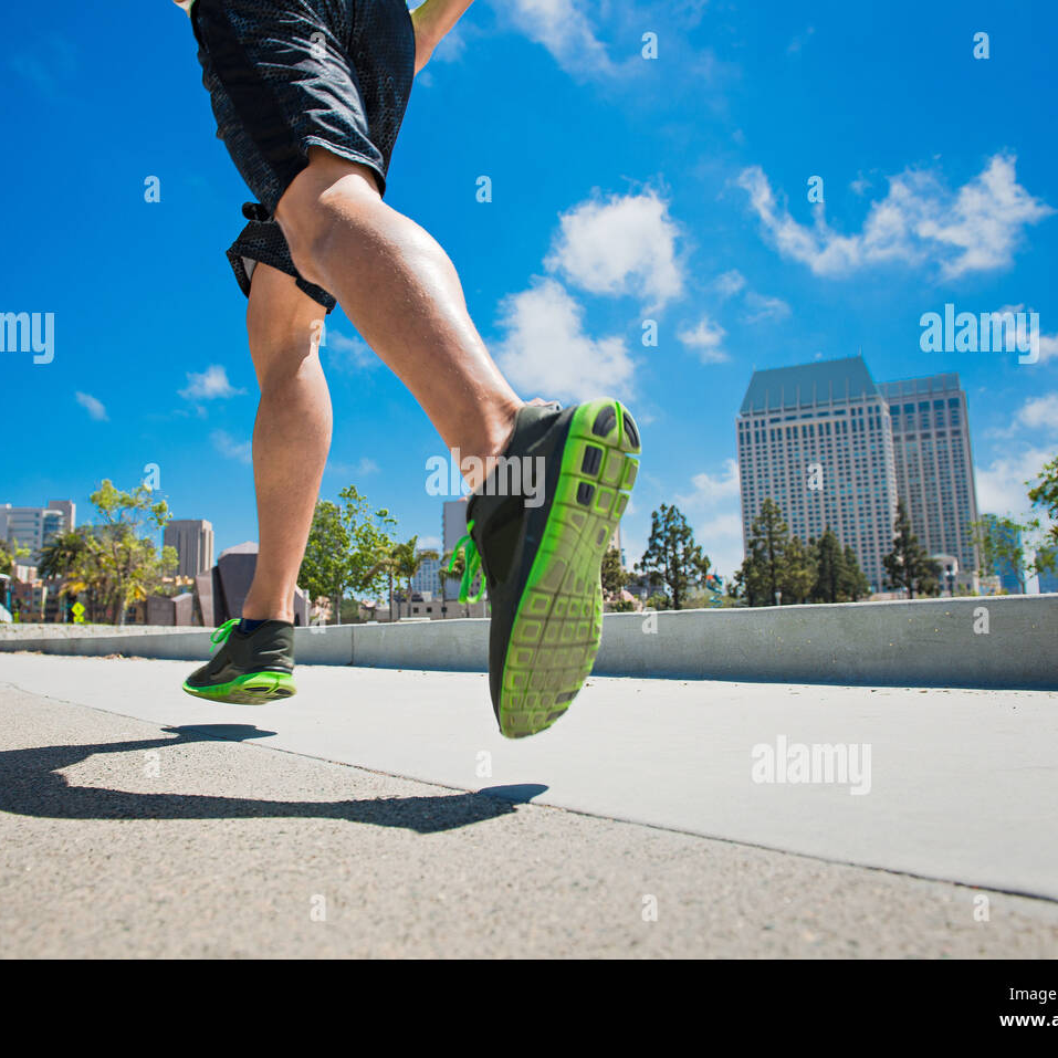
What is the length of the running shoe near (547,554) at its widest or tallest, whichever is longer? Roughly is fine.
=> 0.27 metres
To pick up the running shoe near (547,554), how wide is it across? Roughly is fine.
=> 0.11 metres
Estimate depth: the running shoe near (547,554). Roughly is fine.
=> 0.69 metres
